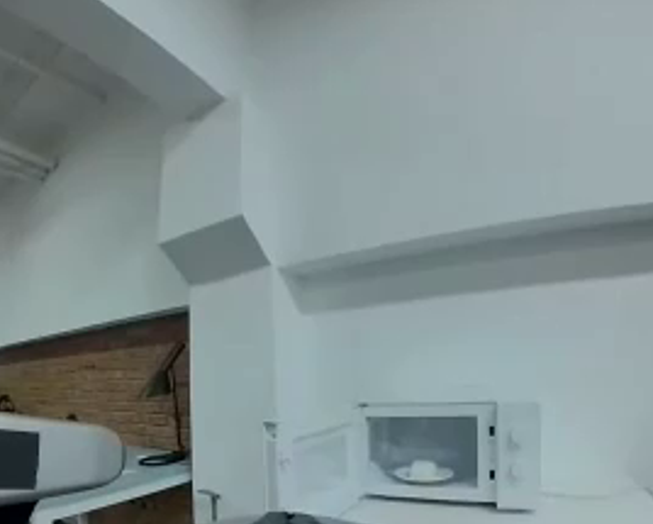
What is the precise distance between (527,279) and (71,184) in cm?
275.3

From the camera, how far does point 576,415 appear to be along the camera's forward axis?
0.897m

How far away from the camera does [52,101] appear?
90.94 inches

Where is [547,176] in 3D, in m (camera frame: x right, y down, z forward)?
(0.618, -0.255, 0.973)

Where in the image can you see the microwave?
(447,447)

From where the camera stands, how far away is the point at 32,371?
86.94 inches

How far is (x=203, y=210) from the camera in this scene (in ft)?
4.111

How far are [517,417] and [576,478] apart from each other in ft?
1.417

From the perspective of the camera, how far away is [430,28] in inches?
49.95

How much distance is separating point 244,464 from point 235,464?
0.044m

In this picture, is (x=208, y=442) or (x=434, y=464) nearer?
(x=434, y=464)

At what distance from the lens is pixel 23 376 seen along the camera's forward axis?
2272 mm

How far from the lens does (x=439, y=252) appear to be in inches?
47.58

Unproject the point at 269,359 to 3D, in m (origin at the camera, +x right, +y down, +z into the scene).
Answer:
(-0.188, 0.318, 1.166)

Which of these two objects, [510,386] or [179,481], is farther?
[179,481]

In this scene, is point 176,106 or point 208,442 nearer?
point 208,442

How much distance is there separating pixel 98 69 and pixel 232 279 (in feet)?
6.806

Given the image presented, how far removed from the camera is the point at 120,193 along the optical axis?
1940 mm
